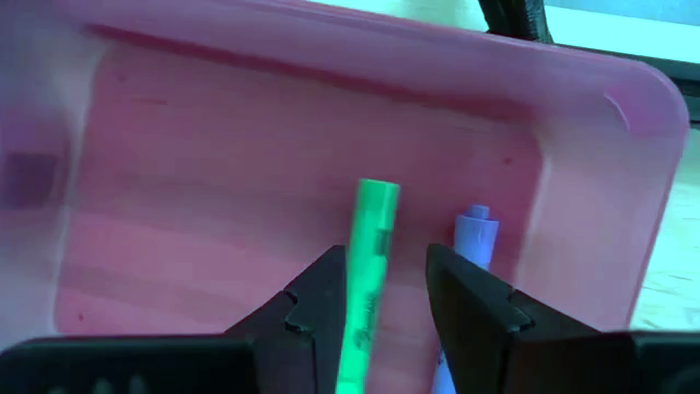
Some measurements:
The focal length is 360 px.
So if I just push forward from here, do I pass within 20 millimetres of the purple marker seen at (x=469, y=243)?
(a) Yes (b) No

b

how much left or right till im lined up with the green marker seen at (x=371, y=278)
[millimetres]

left by 4 millimetres

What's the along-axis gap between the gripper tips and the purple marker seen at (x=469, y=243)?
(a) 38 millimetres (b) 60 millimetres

a

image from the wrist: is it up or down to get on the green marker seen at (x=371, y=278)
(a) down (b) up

a

